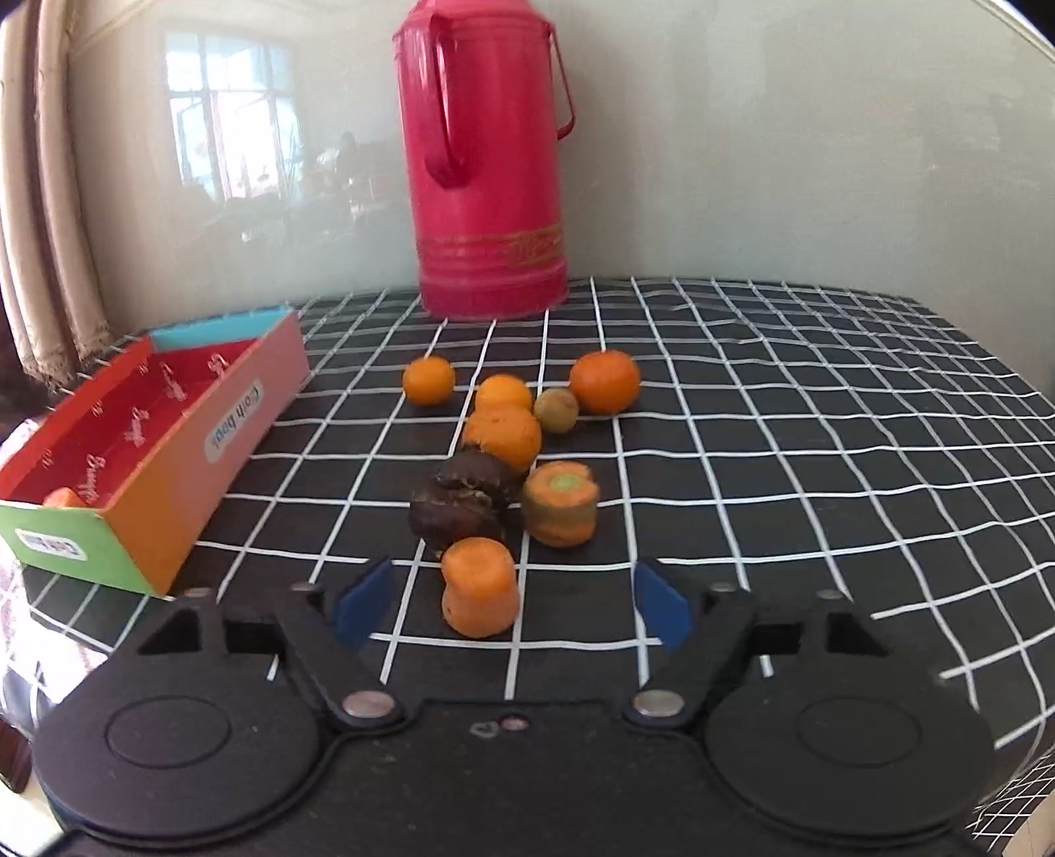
Width-wise, the orange at [606, 379] comes in at 1.6 inches.
Of the orange at [606, 379] and the red flask, the more remote from the camera is the red flask.
The 3D distance between the red flask at [481, 132] and the box at [148, 406] comes to 14.5 inches.
